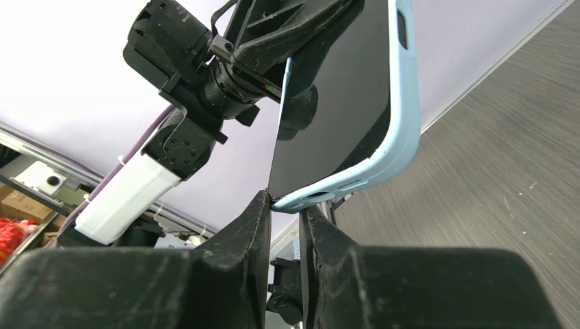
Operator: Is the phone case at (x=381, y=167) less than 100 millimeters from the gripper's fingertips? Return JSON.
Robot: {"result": true}
